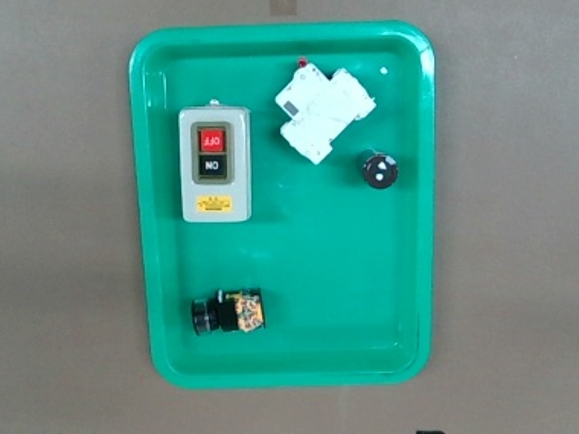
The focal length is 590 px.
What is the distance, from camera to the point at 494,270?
1.876 ft

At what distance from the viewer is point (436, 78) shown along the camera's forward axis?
0.54 metres

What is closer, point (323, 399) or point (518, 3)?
point (518, 3)

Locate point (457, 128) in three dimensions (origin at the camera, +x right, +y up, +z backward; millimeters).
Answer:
(155, 81, -545)

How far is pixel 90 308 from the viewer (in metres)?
0.58

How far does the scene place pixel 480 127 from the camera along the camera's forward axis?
545 mm

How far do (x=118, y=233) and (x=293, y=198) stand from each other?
0.17 m

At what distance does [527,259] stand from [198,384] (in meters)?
0.34

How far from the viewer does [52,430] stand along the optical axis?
604 millimetres

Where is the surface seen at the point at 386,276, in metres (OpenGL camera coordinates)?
(0.093, -0.057, -0.571)

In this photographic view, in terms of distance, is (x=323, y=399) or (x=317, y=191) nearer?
(x=317, y=191)

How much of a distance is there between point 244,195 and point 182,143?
68mm

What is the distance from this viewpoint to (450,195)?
558 mm

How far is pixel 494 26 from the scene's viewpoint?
52.8cm

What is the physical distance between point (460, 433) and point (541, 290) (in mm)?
169

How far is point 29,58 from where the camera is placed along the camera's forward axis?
0.53 metres

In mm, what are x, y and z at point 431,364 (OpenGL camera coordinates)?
(142, -148, -591)

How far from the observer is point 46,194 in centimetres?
55.6

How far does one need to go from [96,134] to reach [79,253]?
0.382ft

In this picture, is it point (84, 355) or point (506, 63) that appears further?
point (84, 355)

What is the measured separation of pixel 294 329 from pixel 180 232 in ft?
0.48
